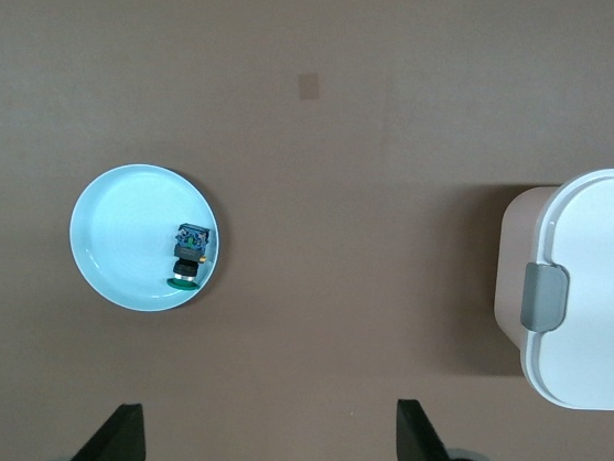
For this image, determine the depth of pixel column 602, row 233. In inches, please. Its depth is about 15.1in.
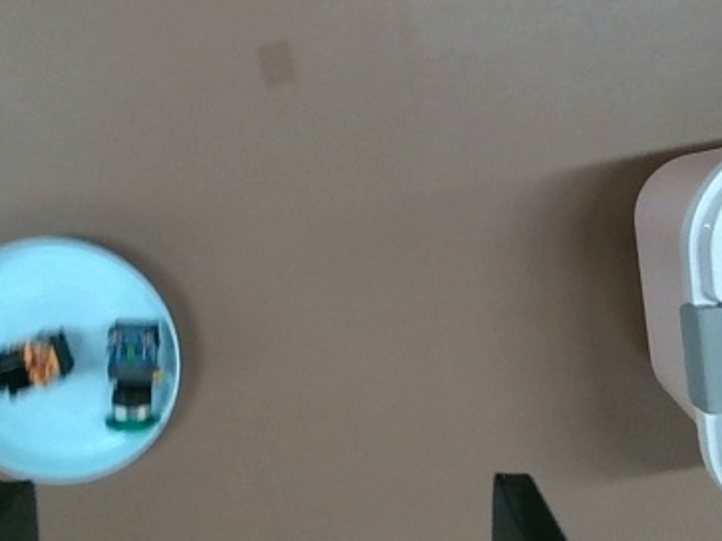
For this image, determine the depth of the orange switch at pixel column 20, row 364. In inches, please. Its depth is about 21.9in.
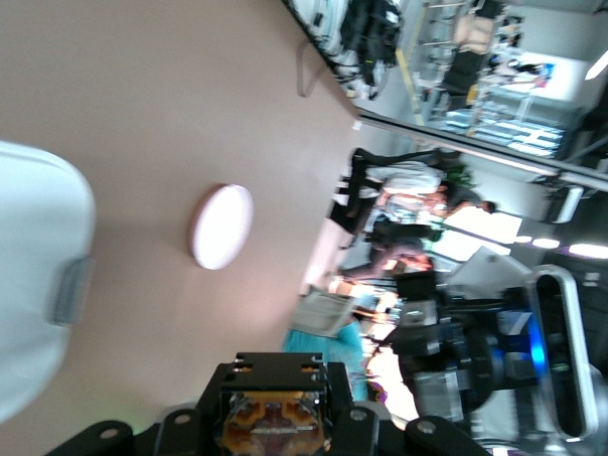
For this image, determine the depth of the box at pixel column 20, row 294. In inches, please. Its depth is about 12.0in.
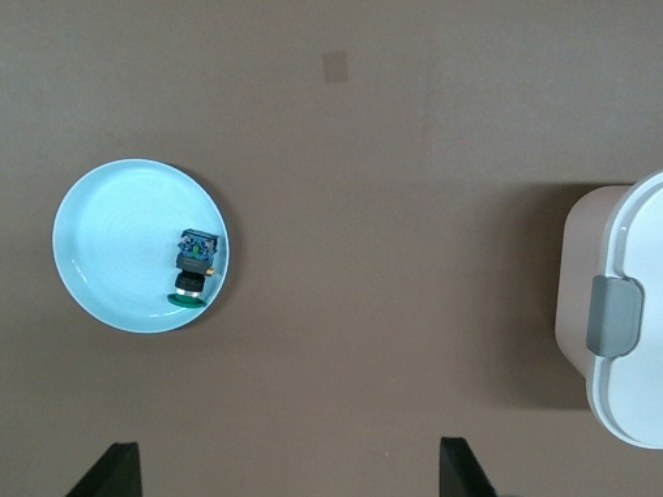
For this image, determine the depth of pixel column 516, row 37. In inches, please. Its depth is about 20.0in.
